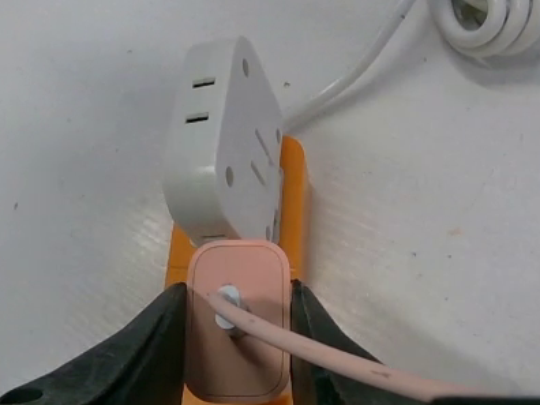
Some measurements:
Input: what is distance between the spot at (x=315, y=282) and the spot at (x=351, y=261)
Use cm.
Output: about 1.6 cm
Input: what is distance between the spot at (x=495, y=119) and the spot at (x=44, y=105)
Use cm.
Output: about 21.2 cm
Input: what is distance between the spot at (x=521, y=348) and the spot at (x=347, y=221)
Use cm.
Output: about 7.9 cm
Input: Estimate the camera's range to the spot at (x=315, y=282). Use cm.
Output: about 21.1 cm
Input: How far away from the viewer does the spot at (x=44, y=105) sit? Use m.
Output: about 0.268 m
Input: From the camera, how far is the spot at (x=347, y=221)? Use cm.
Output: about 21.9 cm
